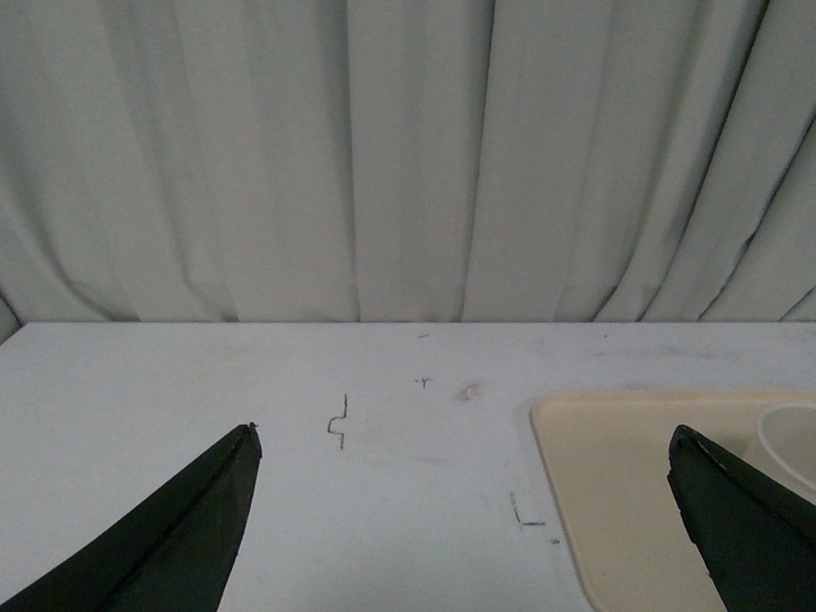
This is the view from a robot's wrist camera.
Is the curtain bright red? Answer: No, it's light grey.
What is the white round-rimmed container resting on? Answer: A beige tray.
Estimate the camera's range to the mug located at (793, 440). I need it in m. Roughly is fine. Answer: 0.37
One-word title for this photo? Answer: Workspace
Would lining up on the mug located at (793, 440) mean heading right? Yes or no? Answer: Yes
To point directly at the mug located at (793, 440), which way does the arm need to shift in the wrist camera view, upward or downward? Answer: down
